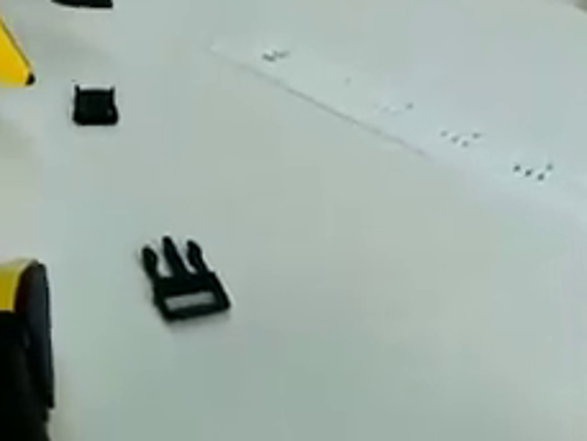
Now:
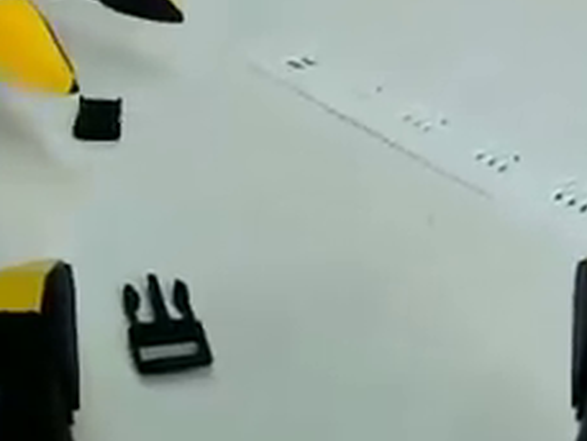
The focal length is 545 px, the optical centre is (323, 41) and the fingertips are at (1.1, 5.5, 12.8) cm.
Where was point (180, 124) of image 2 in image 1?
[166, 111]
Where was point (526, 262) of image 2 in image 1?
[503, 236]
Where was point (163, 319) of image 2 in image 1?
[179, 273]
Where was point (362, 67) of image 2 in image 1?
[329, 61]
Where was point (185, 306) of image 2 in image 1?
[199, 261]
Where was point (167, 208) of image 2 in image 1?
[154, 191]
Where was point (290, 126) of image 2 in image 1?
[268, 114]
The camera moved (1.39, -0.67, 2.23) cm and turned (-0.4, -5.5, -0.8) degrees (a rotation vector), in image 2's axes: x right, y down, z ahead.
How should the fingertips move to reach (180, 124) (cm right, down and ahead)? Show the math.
In image 1: (166, 111)
Lens distortion: small
With the camera's turn undone = (166, 111) rotated by (0.4, 5.5, 0.8) degrees = (221, 104)
Disparity in x = 221 - 180 = 41 px
Pixels from centre = 221 - 323 = -102 px
Depth = (focal length * move right - pixels from centre * move ahead) / disparity = (545 * 1.39 - (-102) * 2.23) / 41 = (757.55 - (-227.46)) / 41 = 985.01 / 41 = 24.0 cm
Right of the camera: about -6.5 cm
Down from the camera: about 3.8 cm
Offset = (right, down, depth) - fingertips = (-6.5, 3.8, 24.0) - (1.1, 5.5, 12.8) = (-7.6, -1.7, 11.2) cm
Between the fingers? no
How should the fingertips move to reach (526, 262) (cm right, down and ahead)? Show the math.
In image 1: (503, 236)
Lens distortion: too large to triangulate
Depth: about 17.6 cm
Right of the camera: about 7.3 cm
Down from the camera: about 8.0 cm
Offset = (right, down, depth) - fingertips = (7.3, 8.0, 17.6) - (1.1, 5.5, 12.8) = (6.2, 2.5, 4.8) cm
Between the fingers? no
